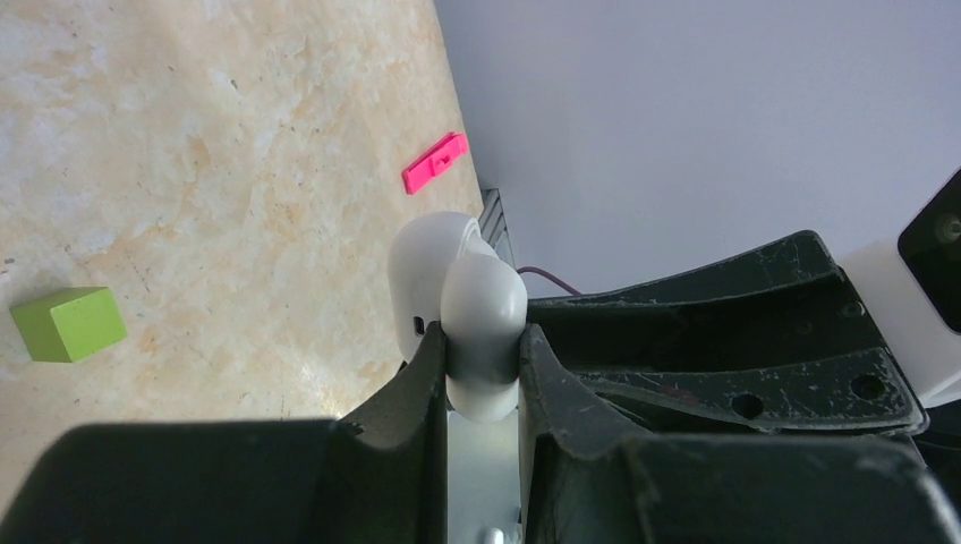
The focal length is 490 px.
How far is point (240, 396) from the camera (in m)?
0.317
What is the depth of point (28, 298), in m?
0.210
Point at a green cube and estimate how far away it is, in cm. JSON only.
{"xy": [70, 324], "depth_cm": 20.3}
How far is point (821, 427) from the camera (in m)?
0.141
